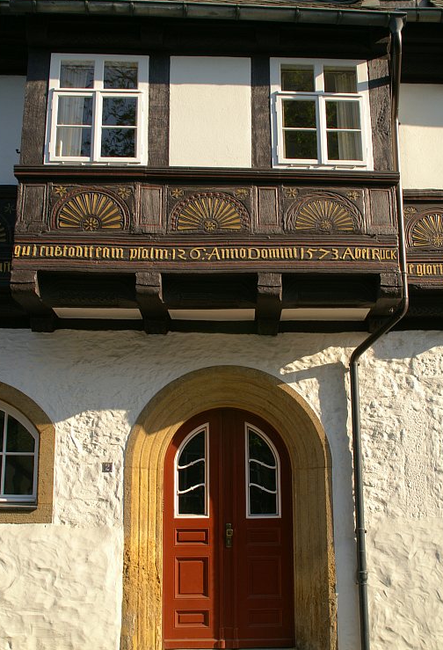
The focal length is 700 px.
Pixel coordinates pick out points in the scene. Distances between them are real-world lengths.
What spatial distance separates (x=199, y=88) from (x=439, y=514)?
17.3 feet

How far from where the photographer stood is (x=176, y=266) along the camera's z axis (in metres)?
6.97

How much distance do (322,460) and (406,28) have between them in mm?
5008

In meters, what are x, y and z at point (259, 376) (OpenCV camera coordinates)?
(0.42, 0.56, 7.64)

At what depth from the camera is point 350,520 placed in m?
7.29

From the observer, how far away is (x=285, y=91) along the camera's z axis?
7749 millimetres

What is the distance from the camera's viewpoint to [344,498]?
24.1 ft

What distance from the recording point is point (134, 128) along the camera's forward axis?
7571mm

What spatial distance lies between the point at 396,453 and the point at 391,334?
1.32m

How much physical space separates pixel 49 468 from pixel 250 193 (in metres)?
3.53

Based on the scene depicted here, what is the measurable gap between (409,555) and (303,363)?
2.29m

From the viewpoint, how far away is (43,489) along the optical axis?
7.23 meters

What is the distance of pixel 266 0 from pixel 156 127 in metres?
2.51

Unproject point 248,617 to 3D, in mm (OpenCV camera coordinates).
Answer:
(289, 3149, 7447)

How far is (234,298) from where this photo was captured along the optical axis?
23.7 ft

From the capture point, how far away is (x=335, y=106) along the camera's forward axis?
7.86 meters

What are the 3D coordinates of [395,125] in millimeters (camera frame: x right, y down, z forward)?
(1867, -2142, 7589)

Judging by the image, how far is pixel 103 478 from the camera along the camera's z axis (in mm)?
7293
